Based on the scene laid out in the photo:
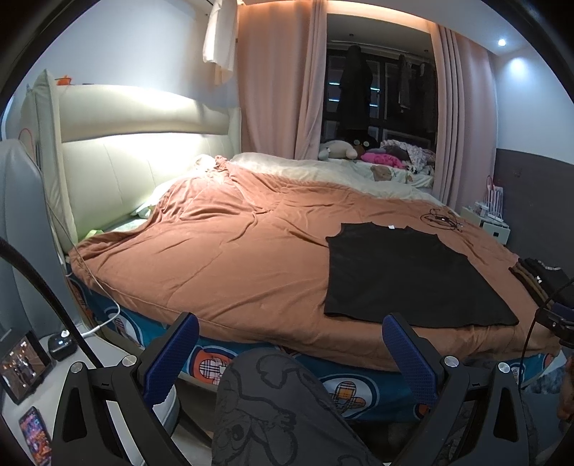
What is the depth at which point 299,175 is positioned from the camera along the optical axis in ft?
4.16

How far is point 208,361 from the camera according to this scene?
0.38 metres

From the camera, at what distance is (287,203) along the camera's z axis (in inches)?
41.69

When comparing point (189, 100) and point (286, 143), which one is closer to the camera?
point (189, 100)

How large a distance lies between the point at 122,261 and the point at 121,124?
65.8 cm

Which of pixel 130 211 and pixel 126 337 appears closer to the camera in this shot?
pixel 126 337

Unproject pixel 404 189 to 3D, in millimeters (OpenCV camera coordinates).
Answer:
(771, -392, 1281)

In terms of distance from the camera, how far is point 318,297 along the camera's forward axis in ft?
1.33

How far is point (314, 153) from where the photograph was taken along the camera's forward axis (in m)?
1.71

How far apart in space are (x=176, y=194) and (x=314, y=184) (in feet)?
2.42

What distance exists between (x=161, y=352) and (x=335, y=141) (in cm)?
202.4

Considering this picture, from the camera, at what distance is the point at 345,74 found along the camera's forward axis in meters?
1.68

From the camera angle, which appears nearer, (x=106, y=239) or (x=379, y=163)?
(x=106, y=239)

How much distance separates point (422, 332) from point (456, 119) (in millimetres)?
2018

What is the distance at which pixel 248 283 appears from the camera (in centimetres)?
43.7

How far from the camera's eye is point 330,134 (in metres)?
2.08

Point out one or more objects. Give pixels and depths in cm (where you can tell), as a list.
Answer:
- tablet [22,362]
- padded headboard [126,161]: 68.5 cm

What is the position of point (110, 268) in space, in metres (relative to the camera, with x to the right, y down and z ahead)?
(-0.432, 0.050, 0.409)
